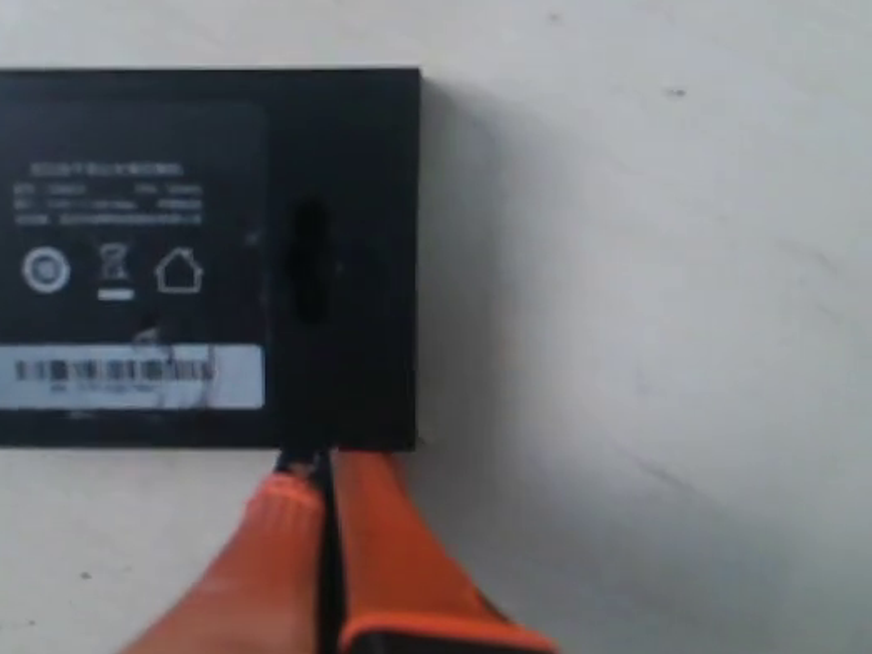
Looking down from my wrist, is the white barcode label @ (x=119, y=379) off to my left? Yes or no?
Yes
